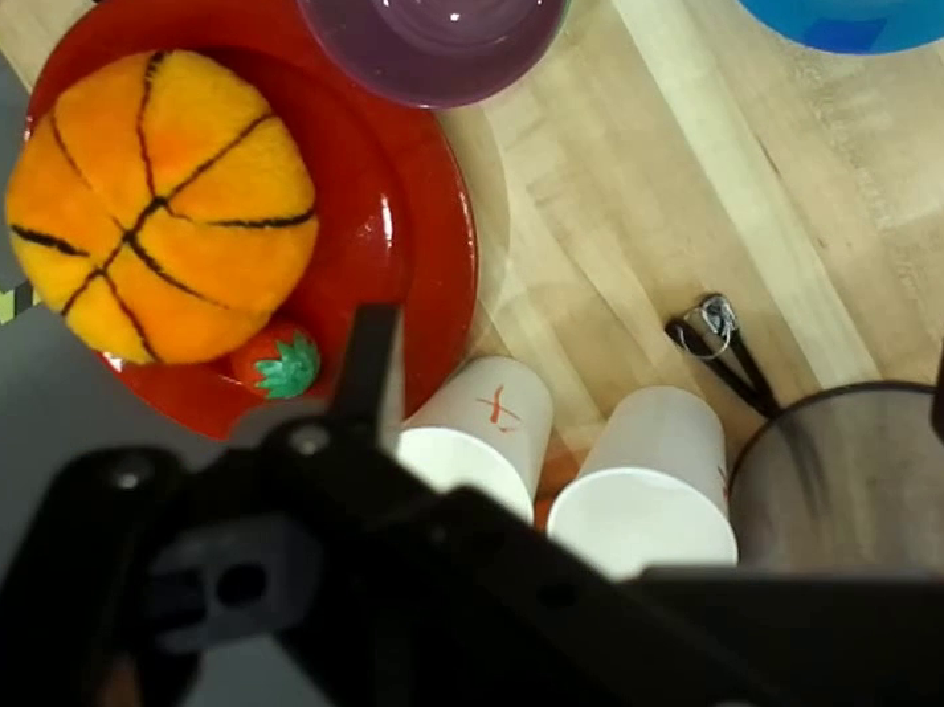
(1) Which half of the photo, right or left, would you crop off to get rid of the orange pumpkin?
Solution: Left
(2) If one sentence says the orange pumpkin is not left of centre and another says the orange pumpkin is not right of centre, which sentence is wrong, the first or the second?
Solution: The first
